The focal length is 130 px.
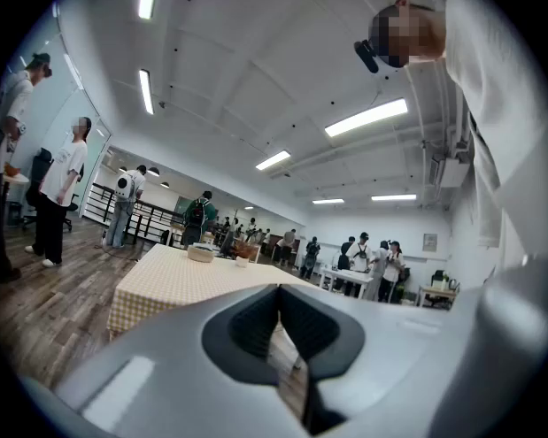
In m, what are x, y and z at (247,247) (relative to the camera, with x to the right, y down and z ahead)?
(-0.222, 0.238, 1.094)

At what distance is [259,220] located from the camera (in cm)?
604.2

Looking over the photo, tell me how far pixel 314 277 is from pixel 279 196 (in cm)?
354.8

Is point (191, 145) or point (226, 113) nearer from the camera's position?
point (226, 113)

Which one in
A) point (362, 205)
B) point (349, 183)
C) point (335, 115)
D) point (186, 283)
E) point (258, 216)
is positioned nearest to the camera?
point (186, 283)

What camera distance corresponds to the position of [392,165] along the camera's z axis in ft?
8.542

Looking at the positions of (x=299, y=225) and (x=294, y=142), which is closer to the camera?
(x=294, y=142)

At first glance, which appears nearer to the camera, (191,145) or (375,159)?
(375,159)

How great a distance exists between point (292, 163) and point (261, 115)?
1.721 meters

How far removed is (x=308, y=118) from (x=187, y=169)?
11.156ft

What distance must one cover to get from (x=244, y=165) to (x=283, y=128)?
2.016 m

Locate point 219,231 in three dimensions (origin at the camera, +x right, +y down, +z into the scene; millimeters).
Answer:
(-2101, 478, 4902)

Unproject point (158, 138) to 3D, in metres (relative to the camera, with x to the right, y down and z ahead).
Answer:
(-3.165, -2.212, 2.659)

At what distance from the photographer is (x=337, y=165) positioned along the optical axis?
11.235 feet

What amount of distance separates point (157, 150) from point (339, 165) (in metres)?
5.068

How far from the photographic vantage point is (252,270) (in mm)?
1109

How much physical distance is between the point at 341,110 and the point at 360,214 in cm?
403.2

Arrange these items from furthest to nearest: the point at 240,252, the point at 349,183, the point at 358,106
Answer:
the point at 349,183 > the point at 358,106 > the point at 240,252

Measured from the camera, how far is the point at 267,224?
600.4 centimetres

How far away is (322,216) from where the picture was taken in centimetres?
591.9

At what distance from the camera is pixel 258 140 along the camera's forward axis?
339.4 centimetres

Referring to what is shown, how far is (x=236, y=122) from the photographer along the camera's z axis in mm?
2950

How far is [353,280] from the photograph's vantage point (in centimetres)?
189.0
